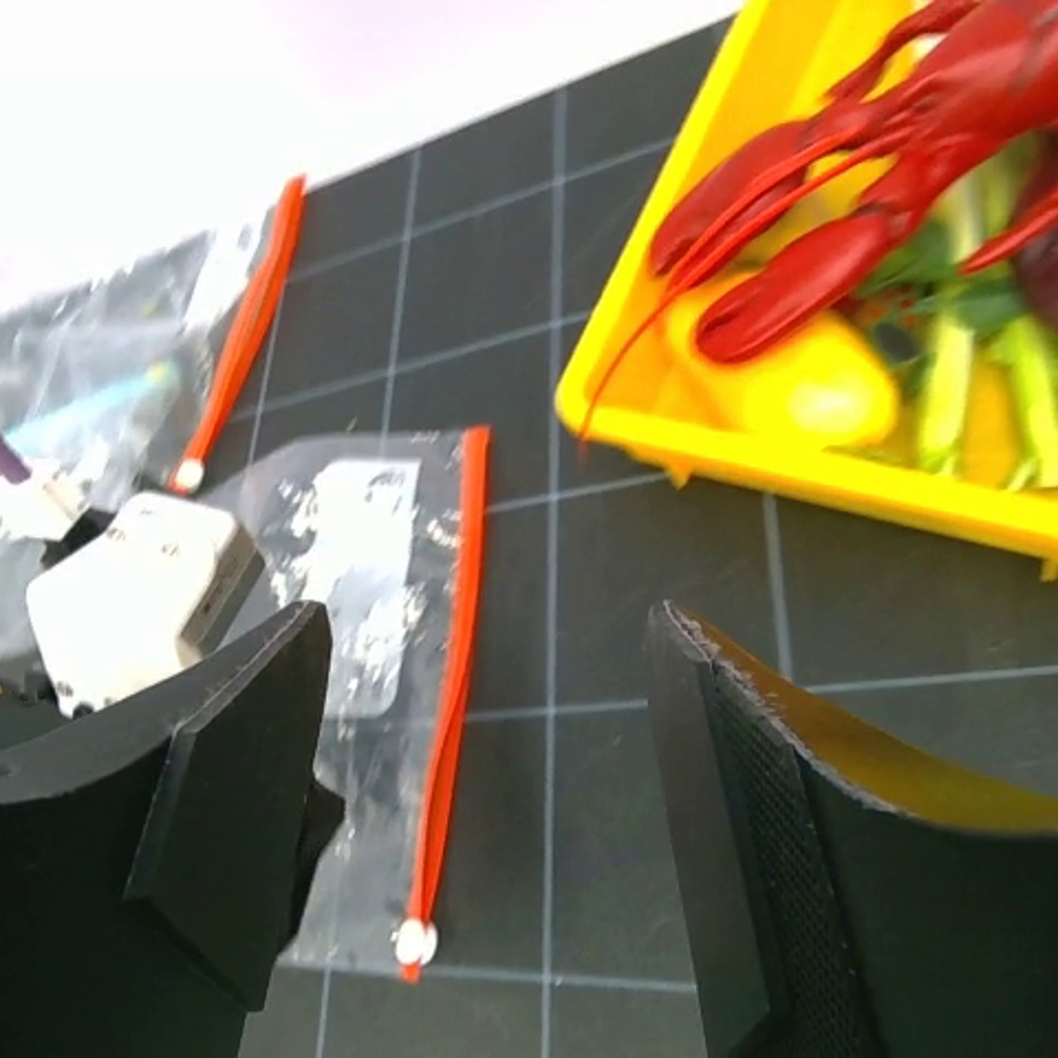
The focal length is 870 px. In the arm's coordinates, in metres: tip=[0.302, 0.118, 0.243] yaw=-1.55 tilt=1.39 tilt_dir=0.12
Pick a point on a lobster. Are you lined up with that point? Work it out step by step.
Lobster: at (1017, 67)
Going straight down, the gripper lands at: (779, 828)
Gap right in the picture ≈ 0.137 m
Gap up in the picture ≈ 0.218 m
Picture right, in the arm's axes = (cos(yaw), sin(yaw)) = (cos(-1.55), sin(-1.55)) = (0.021, -1.000)
Picture up, in the arm's axes = (-sin(yaw), cos(yaw)) = (1.000, 0.021)
Move = gap right × picture right + gap up × picture up = 0.137 × (0.021, -1.000) + 0.218 × (1.000, 0.021) = (0.221, -0.132) m
Target = tip + move = (0.302, 0.118) + (0.221, -0.132) = (0.523, -0.014) m
Distance to move = √(0.221² + (-0.132)²) = 0.257 m
Lined up (within 0.02 m)? 0.257 ≥ 0.02, so no
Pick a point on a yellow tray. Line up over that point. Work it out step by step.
Yellow tray: at (787, 49)
Going straight down, the gripper lands at: (779, 828)
Gap right in the picture ≈ 0.070 m
Gap up in the picture ≈ 0.371 m
Picture right, in the arm's axes = (cos(yaw), sin(yaw)) = (cos(-1.55), sin(-1.55)) = (0.021, -1.000)
Picture up, in the arm's axes = (-sin(yaw), cos(yaw)) = (1.000, 0.021)
Move = gap right × picture right + gap up × picture up = 0.070 × (0.021, -1.000) + 0.371 × (1.000, 0.021) = (0.372, -0.062) m
Target = tip + move = (0.302, 0.118) + (0.372, -0.062) = (0.674, 0.056) m
Distance to move = √(0.372² + (-0.062)²) = 0.377 m
Lined up before moving (within 0.02 m)? 0.377 ≥ 0.02, so no
